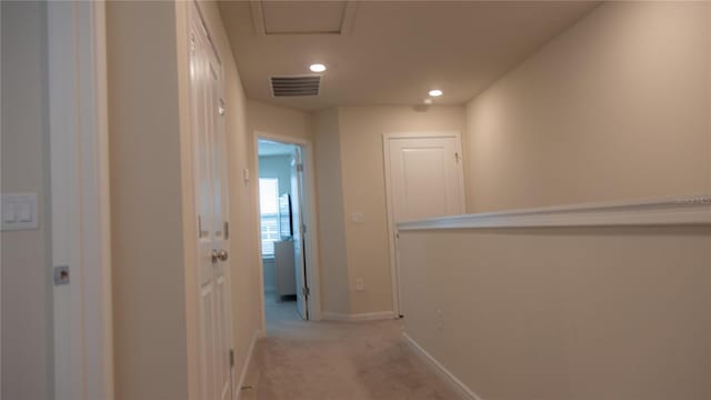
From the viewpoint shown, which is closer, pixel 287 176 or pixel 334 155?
pixel 334 155

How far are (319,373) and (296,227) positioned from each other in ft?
8.30

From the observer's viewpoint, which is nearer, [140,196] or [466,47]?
[140,196]

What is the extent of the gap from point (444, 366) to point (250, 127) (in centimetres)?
289

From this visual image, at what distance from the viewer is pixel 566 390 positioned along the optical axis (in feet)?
5.68

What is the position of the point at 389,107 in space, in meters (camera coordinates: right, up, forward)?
(0.37, 1.00, 5.36)

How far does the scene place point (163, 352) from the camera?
1.46 metres

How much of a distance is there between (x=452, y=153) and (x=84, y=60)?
4.46 metres

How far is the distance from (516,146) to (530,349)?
2642 millimetres

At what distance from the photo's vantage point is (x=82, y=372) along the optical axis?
1.32 meters

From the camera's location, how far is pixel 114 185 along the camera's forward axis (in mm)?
1458

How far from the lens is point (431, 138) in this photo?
17.8ft

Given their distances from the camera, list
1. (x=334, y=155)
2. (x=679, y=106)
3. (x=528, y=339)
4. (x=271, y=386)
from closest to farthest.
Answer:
(x=528, y=339), (x=679, y=106), (x=271, y=386), (x=334, y=155)

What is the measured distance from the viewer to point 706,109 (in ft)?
8.01

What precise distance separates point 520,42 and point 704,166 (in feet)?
5.32

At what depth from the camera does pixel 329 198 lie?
5293mm

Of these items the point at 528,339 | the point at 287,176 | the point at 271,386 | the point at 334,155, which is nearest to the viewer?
the point at 528,339

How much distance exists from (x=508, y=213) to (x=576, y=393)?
29.6 inches

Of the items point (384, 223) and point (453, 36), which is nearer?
point (453, 36)

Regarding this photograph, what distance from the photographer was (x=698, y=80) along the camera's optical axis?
2.47 m

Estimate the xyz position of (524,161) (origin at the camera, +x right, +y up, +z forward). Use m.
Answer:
(1.43, 0.32, 4.17)

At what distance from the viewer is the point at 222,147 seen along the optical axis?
274 cm

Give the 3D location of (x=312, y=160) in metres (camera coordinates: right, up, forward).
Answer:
(-0.47, 0.43, 5.40)
